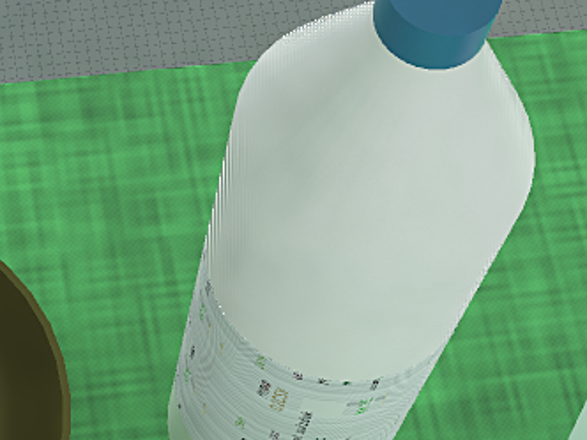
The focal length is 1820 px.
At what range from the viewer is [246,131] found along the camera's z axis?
0.515 m

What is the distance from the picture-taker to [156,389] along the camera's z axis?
2.398 ft

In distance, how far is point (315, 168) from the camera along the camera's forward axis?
19.49 inches

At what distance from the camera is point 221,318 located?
1.918 feet

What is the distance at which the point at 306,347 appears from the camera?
557mm

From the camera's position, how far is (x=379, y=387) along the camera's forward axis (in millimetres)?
586

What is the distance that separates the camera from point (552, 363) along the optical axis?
76.2 centimetres
